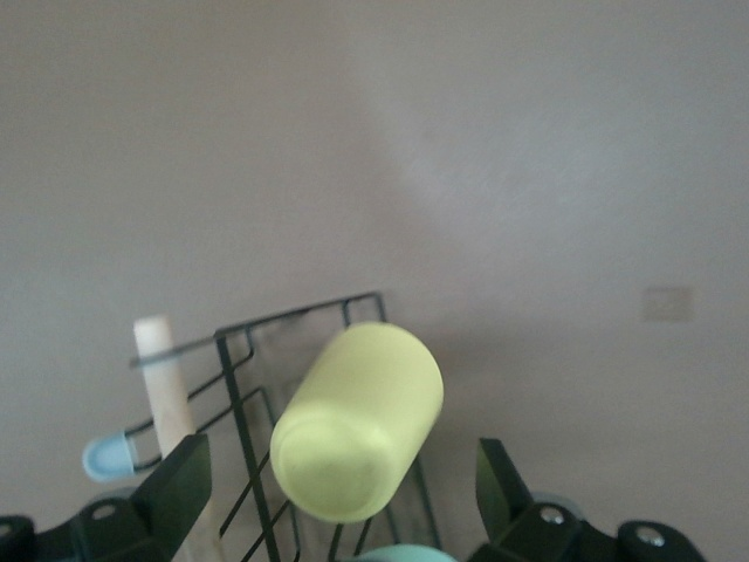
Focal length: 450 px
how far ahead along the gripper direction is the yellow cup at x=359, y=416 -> 7 mm.
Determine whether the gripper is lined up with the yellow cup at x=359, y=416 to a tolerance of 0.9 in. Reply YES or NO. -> YES
